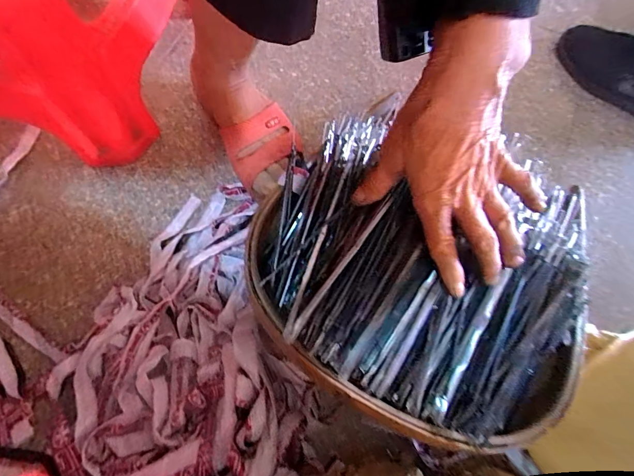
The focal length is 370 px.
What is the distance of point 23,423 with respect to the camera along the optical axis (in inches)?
16.08

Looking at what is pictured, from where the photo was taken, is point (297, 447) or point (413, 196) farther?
point (297, 447)

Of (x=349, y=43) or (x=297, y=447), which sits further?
(x=349, y=43)

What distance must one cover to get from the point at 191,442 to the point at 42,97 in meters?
0.404

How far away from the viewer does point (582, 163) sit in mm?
534

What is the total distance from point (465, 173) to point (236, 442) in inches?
11.98

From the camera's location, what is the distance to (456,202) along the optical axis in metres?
0.267

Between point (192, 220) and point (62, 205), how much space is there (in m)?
0.174

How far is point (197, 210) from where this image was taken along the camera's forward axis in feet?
1.622

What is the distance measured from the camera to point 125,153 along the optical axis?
20.03 inches

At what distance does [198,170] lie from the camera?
0.514m

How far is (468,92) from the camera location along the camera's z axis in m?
0.221

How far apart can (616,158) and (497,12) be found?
460 mm

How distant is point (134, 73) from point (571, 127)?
61.5 centimetres

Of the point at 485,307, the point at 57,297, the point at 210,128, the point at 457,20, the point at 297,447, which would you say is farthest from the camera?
the point at 210,128

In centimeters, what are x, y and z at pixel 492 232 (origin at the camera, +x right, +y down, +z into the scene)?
(13.0, -0.4, 27.5)

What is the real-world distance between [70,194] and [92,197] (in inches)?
1.19

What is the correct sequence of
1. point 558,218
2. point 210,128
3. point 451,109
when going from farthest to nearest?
point 210,128 > point 558,218 > point 451,109

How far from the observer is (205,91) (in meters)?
0.477

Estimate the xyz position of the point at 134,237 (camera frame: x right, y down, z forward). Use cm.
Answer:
(-23.6, 0.0, 48.1)

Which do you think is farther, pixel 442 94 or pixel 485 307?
pixel 485 307

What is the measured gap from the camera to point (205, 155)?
20.47 inches

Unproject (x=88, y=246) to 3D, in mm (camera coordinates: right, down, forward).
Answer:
(-293, 10, 475)
